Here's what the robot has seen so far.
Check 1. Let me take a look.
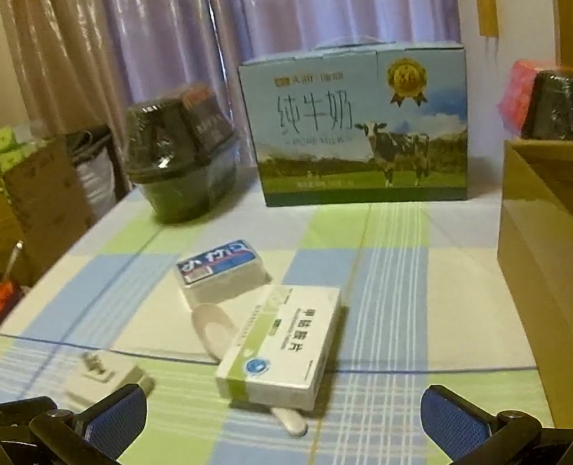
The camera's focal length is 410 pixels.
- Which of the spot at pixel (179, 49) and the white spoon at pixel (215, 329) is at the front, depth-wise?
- the white spoon at pixel (215, 329)
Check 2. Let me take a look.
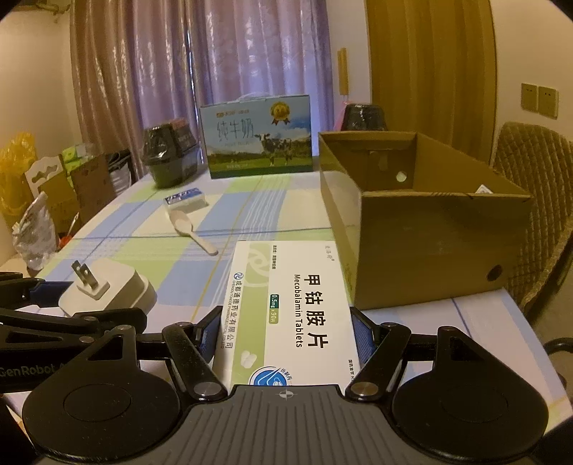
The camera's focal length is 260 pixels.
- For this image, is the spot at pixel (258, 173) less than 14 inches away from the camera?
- no
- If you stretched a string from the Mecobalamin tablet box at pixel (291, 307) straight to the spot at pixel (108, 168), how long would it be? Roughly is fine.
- about 67 inches
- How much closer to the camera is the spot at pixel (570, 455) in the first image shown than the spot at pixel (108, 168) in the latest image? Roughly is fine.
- 50 inches
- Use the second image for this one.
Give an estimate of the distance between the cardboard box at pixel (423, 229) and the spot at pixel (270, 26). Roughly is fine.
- about 63 inches
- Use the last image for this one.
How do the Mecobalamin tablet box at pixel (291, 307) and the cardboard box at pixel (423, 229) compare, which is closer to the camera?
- the Mecobalamin tablet box
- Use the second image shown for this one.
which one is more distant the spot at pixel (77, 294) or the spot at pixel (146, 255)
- the spot at pixel (146, 255)
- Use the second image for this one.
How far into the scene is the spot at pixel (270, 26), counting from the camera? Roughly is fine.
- about 46 inches
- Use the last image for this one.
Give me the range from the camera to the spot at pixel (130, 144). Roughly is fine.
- about 59 inches
